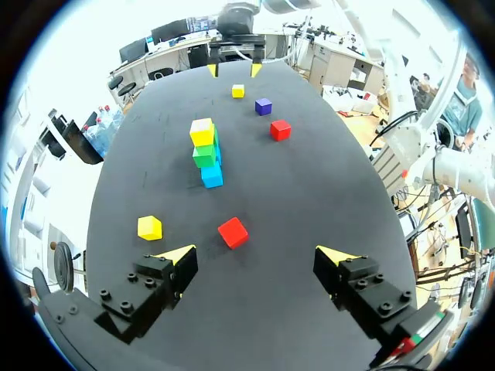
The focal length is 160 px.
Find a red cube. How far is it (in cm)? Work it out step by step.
Position in the image: (233, 231)
Opposite edges: (224, 239), (243, 226)
Span in pixels = sqrt((243 - 224)^2 + (239 - 226)^2) = 23 px
True span ≈ 2.9 cm
Depth = focal length * true span / span in pixels = 160 * 2.9 / 23 = 20.2 cm
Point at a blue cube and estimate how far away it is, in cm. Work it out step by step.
Position in the image: (212, 178)
Opposite edges: (209, 167), (214, 187)
Span in pixels = sqrt((214 - 209)^2 + (187 - 167)^2) = 21 px
True span ≈ 3.4 cm
Depth = focal length * true span / span in pixels = 160 * 3.4 / 21 = 25.9 cm
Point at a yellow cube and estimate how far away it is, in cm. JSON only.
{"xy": [148, 224], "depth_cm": 20.5}
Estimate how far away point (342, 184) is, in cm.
27.6
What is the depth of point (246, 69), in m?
0.541
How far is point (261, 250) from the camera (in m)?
0.221
